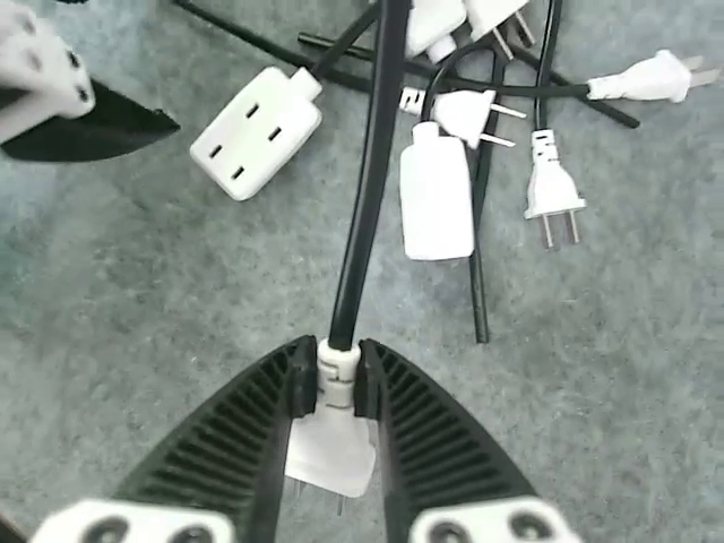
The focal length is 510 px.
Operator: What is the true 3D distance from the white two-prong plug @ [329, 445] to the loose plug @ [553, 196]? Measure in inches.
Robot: 6.2
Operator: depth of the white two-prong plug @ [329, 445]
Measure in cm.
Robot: 13.2
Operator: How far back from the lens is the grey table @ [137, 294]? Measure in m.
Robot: 0.234
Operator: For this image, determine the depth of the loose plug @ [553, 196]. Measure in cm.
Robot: 23.1
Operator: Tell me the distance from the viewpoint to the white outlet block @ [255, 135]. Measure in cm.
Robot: 20.6
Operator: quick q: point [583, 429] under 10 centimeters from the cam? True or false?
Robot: false
